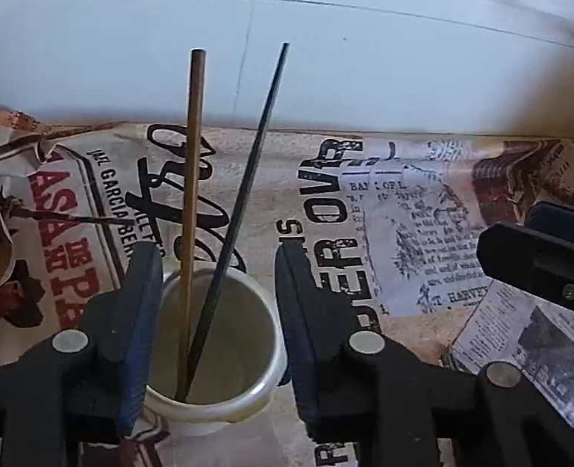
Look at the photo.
the surface at [260, 320] observed depth: 25.1 centimeters
the surface at [388, 241] z distance from camera: 41.7 centimeters
the surface at [449, 190] behind the surface at [92, 93] (depth): 14.6 centimeters
